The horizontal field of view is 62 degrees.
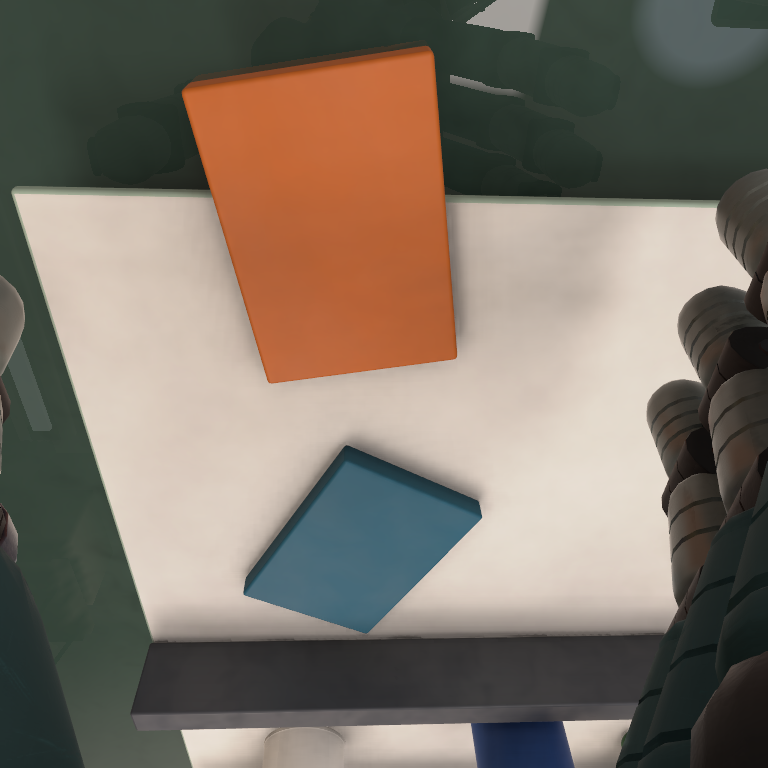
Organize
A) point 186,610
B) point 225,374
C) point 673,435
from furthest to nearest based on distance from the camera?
point 186,610 > point 225,374 > point 673,435

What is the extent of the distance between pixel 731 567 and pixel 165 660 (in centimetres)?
40.5

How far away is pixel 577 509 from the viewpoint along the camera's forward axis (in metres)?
0.377

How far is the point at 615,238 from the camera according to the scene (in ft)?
0.907

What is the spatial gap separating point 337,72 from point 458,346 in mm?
135

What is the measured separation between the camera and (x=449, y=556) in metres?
0.398

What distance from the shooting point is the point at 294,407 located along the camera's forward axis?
1.063 feet

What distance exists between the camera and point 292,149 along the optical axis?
0.235 meters

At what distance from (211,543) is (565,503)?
21.3 centimetres

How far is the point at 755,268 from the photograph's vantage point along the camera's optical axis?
0.164 meters

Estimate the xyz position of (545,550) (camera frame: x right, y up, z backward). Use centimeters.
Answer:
(10.2, -10.5, -39.8)

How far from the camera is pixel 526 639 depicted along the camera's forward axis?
0.447 meters

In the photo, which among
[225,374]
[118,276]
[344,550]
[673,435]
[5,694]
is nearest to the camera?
[5,694]

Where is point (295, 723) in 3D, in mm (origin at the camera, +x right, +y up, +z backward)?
(-57, -220, -410)

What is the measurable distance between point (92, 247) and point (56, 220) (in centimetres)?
1.7

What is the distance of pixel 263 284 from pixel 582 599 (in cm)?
31.1

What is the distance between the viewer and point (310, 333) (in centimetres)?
28.2

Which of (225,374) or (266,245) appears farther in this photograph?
(225,374)

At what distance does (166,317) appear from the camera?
29.1 cm

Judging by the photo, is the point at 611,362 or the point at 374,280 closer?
the point at 374,280

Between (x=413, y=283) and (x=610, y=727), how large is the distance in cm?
46.6

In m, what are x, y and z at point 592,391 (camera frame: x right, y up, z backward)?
(0.107, -0.004, -0.326)
